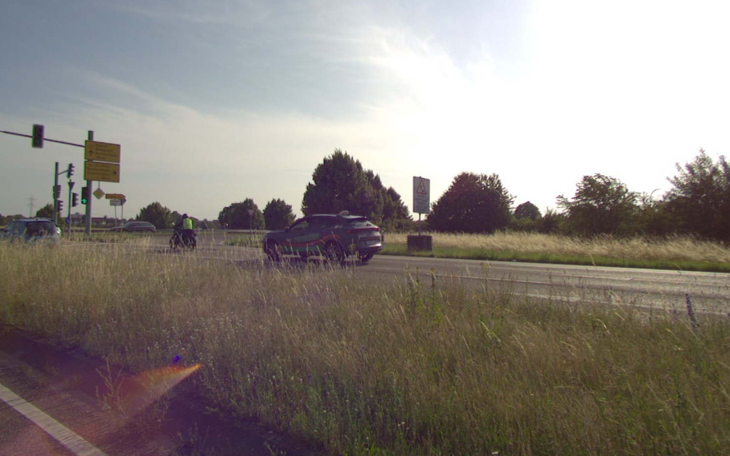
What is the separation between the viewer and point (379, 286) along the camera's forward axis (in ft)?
25.6

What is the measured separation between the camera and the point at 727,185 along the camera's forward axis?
35525 mm

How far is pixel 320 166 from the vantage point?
137 feet

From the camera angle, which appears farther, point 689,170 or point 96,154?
point 689,170

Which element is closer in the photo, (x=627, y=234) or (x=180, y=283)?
(x=180, y=283)

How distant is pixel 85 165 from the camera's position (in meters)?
32.5

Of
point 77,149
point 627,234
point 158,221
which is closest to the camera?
point 77,149

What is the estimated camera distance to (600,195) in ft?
119

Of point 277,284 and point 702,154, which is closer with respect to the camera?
point 277,284

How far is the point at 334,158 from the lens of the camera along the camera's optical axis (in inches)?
1694

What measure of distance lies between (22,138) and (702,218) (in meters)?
45.5

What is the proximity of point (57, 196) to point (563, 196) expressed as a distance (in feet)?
155

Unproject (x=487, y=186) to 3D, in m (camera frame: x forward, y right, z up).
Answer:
(63.44, 15.32, 5.14)

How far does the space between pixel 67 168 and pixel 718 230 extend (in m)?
55.0

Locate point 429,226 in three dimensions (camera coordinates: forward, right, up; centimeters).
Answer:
(6401, 818, 22)

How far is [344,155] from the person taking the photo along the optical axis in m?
41.8

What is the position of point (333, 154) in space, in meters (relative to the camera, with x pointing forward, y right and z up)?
(42.69, -2.80, 6.20)

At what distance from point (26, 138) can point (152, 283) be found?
2873 cm

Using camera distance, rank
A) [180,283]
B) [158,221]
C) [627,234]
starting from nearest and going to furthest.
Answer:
[180,283] → [627,234] → [158,221]

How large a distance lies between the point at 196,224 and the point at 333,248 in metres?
9.44

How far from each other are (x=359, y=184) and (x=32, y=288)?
111 feet

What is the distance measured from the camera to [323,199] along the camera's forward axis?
39986mm

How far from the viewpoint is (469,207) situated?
199 ft
